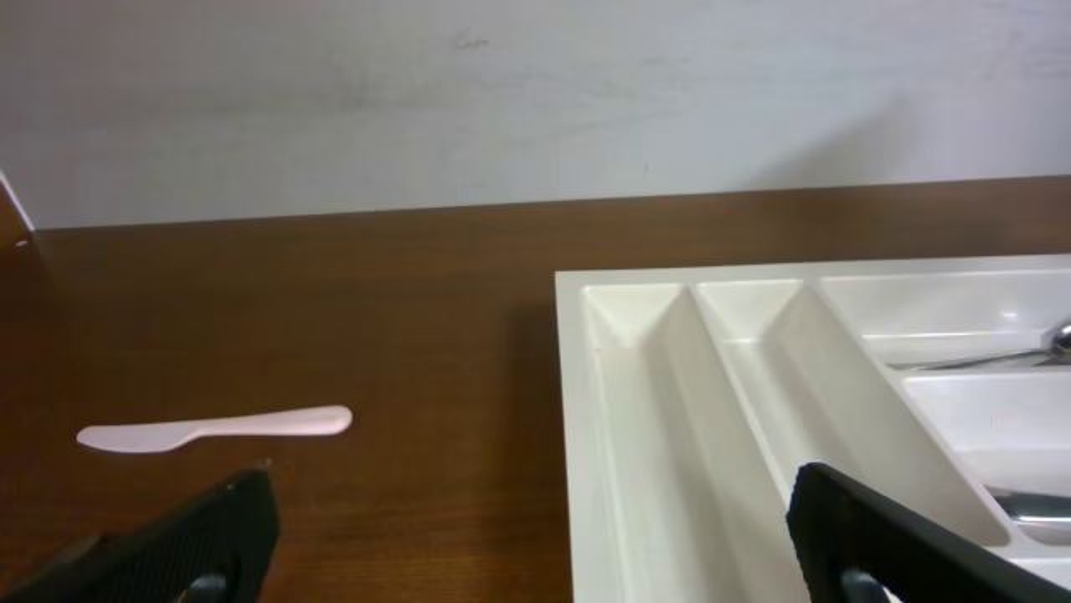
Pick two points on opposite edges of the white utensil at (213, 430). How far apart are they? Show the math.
Real span ≈ 17.0 cm
Edges: (81, 442), (349, 419)
Apparent span = √((349 − 81)² + (442 − 419)²) = 269 px
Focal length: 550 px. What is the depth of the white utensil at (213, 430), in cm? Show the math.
Distance from the camera = focal length × real span / apparent span = 550 × 17.0 / 269 = 34.8 cm
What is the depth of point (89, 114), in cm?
54.8
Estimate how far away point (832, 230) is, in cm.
53.2
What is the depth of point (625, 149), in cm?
59.3
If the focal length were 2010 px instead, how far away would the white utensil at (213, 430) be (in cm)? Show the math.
Distance from the camera = focal length × real span / apparent span = 2010 × 17.0 / 269 = 127.0 cm
